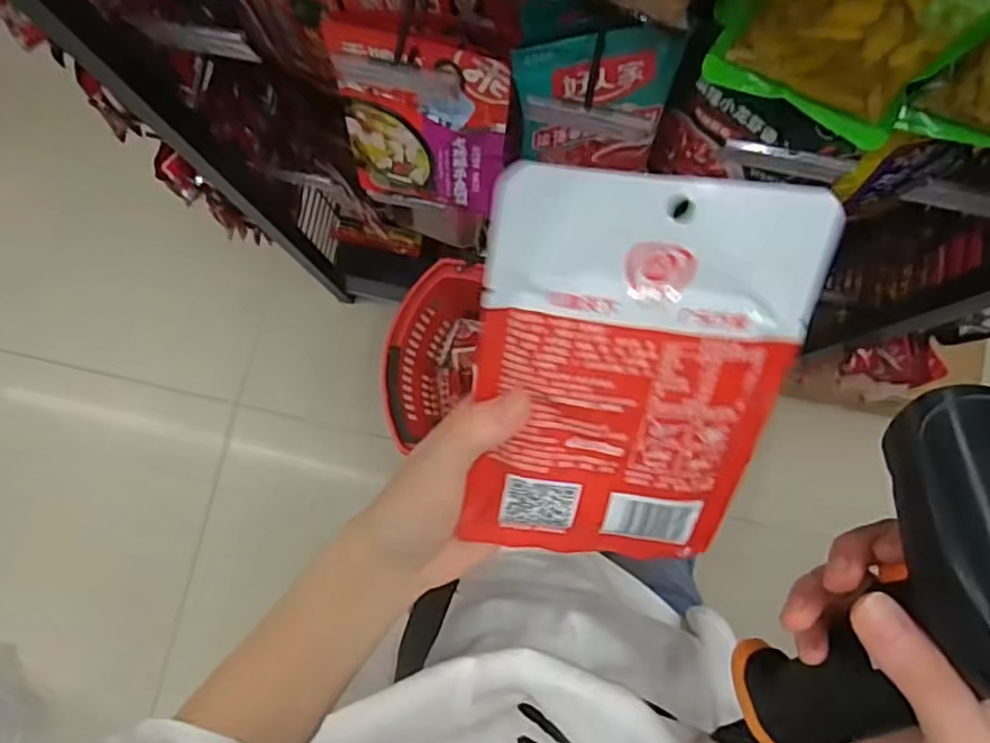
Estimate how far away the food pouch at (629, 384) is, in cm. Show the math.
Opposite edges: (676, 175), (636, 559)
Real size ≈ 14.4 cm
Apparent size = √((676 - 636)² + (559 - 175)²) = 386 px
Focal length ≈ 690 px
Depth = focal length · real size / apparent size = 690 · 14.4 / 386 = 25.7 cm
